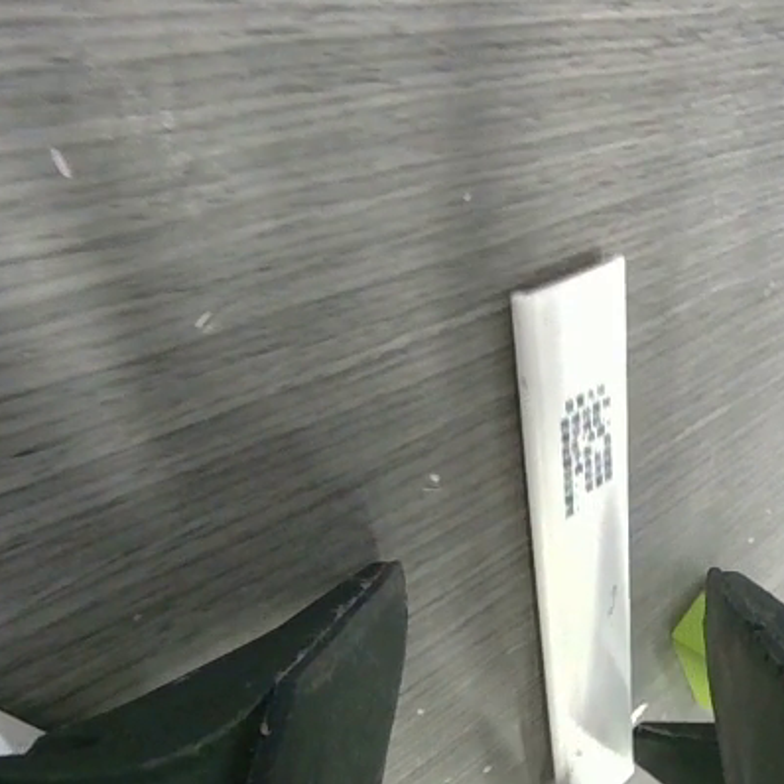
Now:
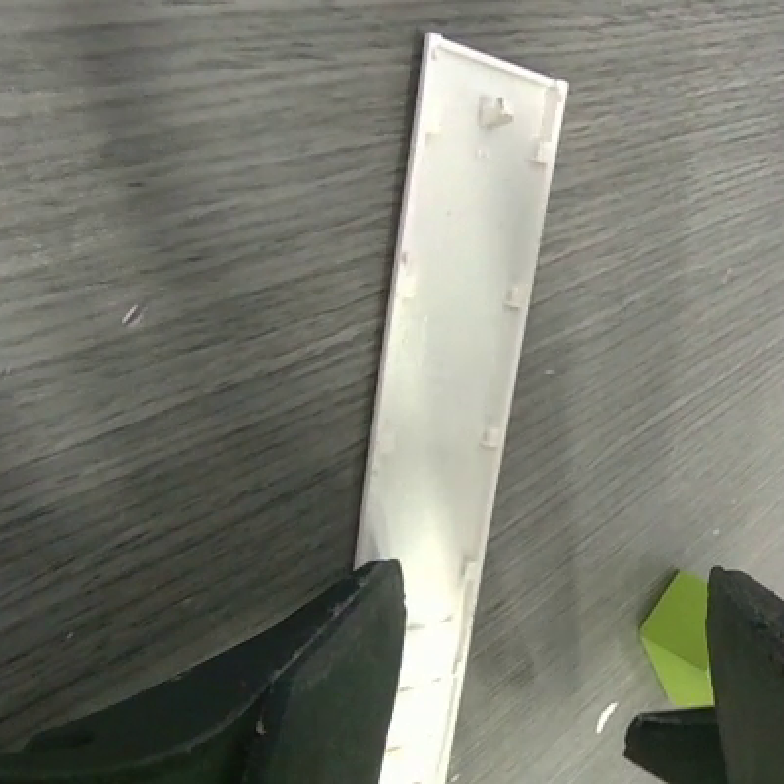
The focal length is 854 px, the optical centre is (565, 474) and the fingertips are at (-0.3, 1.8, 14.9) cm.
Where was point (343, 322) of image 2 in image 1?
[399, 329]
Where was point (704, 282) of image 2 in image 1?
[746, 295]
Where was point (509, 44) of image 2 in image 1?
[564, 66]
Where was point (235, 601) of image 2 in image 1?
[287, 591]
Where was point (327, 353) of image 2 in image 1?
[382, 359]
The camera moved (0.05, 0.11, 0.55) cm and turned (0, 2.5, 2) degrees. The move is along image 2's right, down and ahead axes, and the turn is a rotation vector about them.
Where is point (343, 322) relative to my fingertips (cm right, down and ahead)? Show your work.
Same point in image 1: (399, 329)
Lens distortion: small
Without the rotation = (399, 329) rotated by (0, -2.5, -2) degrees = (355, 334)
Disparity in x = 355 - 343 = 12 px
Pixels from centre = 355 - 565 = -210 px
Depth = (focal length × move right - pixels from centre × move ahead) / disparity = (854 × 0.05 - (-210) × 0.55) / 12 = (42.7 - (-115.5)) / 12 = 158.2 / 12 = 13.2 cm
Right of the camera = (x - centre x) × depth / focal length = (343 - 565) × 13.2 / 854 = -3.4 cm
Down from the camera = (y - centre y) × depth / focal length = (322 - 474) × 13.2 / 854 = -2.3 cm
From the fingertips = (right, down, depth) - fingertips = (-3.4, -2.3, 13.2) - (-0.3, 1.8, 14.9) = (-3.1, -4.1, -1.7) cm
If I closed now, would that point be between the fingertips? no
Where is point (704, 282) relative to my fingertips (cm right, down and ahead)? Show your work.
Same point in image 1: (746, 295)
Lens distortion: small
Without the rotation = (746, 295) rotated by (0, -2.5, -2) degrees = (701, 291)
Disparity in y = 291 - 282 = 9 px, too small to triangulate
Depth ≈ 21.7 cm
Right of the camera = (x - centre x) × depth / focal length = (704 - 565) × 21.7 / 854 = 3.5 cm
Down from the camera = (y - centre y) × depth / focal length = (282 - 474) × 21.7 / 854 = -4.9 cm
From the fingertips = (right, down, depth) - fingertips = (3.5, -4.9, 21.7) - (-0.3, 1.8, 14.9) = (3.8, -6.7, 6.8) cm
If I closed now, would that point be between the fingertips? no
